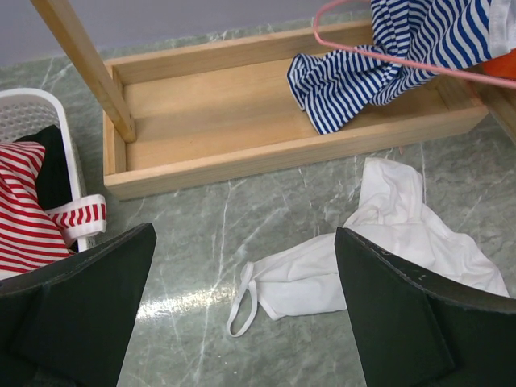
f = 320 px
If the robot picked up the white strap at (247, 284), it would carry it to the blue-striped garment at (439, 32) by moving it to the right in the frame.
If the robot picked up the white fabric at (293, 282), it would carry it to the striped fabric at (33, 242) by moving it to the left in the frame.
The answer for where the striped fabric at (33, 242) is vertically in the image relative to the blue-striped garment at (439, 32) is down.
